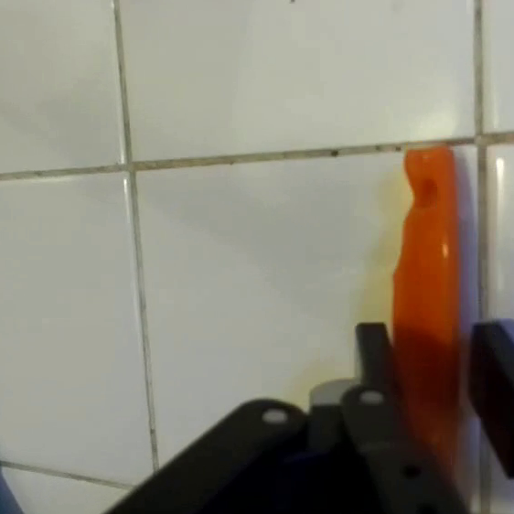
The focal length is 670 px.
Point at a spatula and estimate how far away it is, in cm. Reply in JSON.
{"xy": [429, 267], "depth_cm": 16.5}
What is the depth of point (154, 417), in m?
0.232
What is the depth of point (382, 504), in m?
0.091
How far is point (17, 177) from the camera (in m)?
0.241
